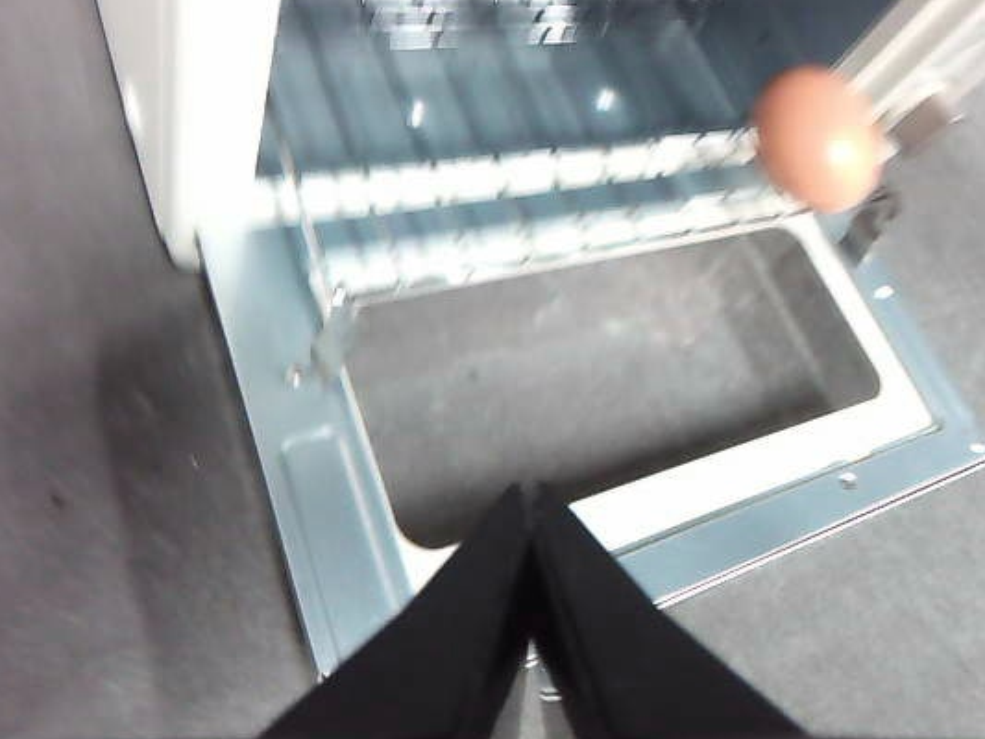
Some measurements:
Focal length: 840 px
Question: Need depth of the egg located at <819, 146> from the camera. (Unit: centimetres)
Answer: 35.2

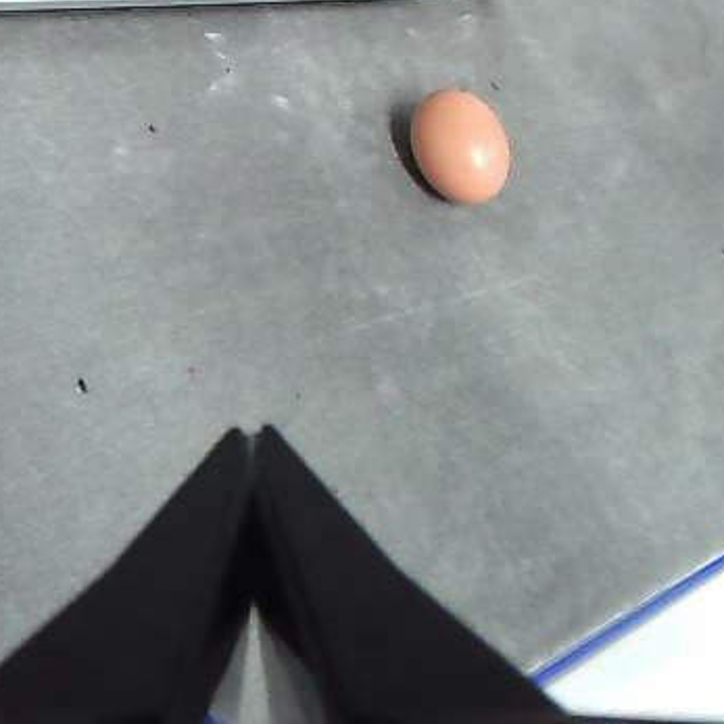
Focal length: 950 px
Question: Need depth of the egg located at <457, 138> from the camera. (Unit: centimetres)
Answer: 45.2

